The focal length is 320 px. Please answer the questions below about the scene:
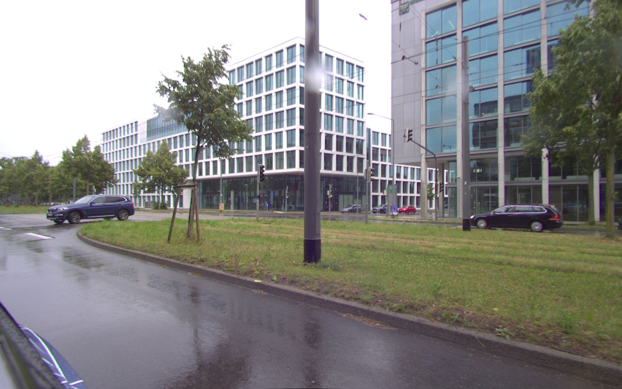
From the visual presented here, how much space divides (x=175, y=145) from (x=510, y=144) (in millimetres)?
69888

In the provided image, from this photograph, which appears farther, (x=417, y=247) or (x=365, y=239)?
(x=365, y=239)

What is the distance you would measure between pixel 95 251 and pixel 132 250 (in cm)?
193

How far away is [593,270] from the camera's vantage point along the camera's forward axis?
21.5 feet

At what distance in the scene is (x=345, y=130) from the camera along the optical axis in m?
59.2

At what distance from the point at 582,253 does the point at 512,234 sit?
5.60 metres

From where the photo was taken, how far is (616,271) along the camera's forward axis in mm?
6539

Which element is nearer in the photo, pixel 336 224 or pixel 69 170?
pixel 336 224

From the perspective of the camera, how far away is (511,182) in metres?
35.1

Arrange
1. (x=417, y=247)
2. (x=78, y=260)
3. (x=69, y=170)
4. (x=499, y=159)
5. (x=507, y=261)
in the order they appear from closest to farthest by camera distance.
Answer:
(x=507, y=261)
(x=78, y=260)
(x=417, y=247)
(x=499, y=159)
(x=69, y=170)

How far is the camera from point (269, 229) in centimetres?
1645

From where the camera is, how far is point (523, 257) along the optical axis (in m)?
8.22

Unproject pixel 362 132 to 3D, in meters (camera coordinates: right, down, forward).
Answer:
(10.87, -11.37, 62.29)

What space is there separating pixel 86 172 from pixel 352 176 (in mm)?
42225

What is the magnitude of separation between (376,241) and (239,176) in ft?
171

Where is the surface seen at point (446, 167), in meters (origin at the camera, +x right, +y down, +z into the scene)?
(19.00, -3.40, 43.83)

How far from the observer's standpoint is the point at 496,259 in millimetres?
7724

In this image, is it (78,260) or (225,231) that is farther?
(225,231)

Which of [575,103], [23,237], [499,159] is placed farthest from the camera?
[499,159]

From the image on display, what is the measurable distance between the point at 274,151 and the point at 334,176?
11.2 meters

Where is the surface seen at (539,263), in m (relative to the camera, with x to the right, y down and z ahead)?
(5.22, 1.53, 7.22)

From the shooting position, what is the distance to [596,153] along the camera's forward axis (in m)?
20.8

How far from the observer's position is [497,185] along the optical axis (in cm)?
3586
